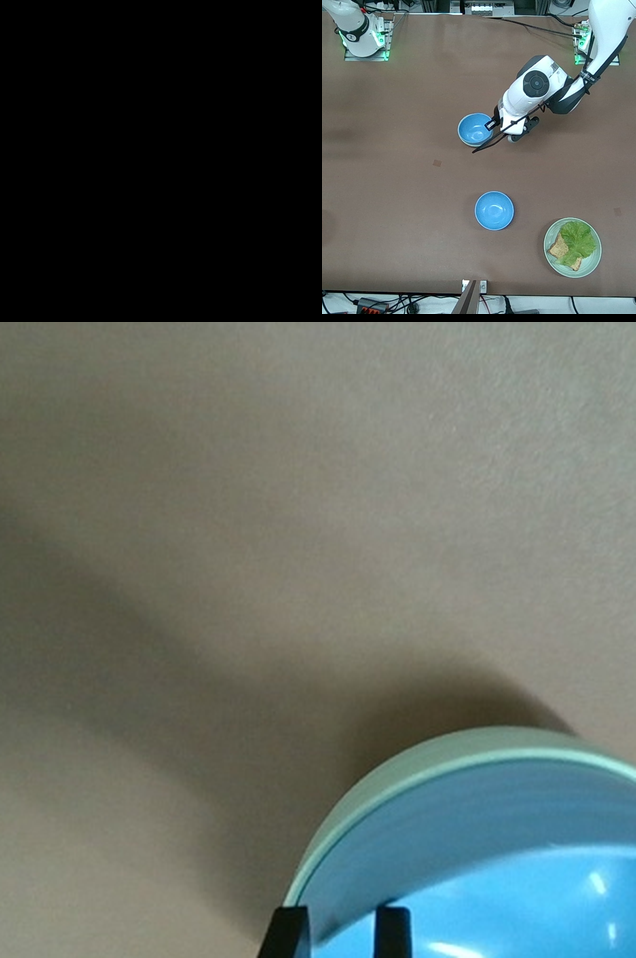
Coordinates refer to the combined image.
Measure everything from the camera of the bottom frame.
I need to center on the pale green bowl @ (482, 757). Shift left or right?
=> Right.
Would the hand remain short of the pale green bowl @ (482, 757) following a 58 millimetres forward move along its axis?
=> No.
